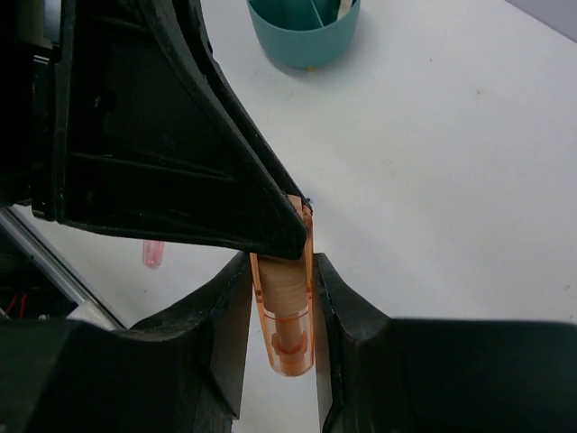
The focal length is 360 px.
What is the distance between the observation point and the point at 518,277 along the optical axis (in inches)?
17.21

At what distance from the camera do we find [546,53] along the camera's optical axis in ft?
1.62

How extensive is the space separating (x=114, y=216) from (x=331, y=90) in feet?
1.45

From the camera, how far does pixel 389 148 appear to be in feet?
1.58

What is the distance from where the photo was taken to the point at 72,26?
0.303 ft

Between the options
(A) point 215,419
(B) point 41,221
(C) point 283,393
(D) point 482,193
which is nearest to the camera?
(A) point 215,419

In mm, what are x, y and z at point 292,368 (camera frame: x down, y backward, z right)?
(71, -161, -2)

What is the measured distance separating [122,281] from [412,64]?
0.51 m

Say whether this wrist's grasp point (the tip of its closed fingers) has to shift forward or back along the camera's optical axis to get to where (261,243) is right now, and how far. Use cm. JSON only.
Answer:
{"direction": "back", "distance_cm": 2.0}

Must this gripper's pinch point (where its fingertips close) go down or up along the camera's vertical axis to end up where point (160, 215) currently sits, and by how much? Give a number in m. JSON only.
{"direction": "up", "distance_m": 0.019}

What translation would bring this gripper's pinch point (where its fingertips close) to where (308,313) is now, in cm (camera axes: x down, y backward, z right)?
(2.4, -0.4, 1.1)

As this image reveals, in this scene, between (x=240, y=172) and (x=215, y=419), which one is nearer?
(x=215, y=419)

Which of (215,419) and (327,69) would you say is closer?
(215,419)

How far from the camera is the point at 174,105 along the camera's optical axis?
110 mm

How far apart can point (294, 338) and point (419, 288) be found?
330mm

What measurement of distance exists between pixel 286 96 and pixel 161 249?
10.81 inches

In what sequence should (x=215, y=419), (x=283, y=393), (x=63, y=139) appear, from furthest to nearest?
(x=283, y=393) > (x=63, y=139) > (x=215, y=419)

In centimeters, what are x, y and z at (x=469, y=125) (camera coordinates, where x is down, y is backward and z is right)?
(-12.0, -48.1, 23.7)

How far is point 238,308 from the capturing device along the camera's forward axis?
103mm

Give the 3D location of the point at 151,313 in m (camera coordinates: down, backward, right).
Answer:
(0.130, -0.460, -0.190)

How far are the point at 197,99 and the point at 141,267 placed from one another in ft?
1.38

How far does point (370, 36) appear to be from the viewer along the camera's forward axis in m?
0.52

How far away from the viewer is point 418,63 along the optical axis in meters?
0.51

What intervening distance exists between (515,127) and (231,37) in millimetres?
428

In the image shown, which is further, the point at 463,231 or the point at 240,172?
the point at 463,231

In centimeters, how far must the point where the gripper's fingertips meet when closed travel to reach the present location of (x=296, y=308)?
2.2

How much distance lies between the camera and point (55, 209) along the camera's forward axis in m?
0.11
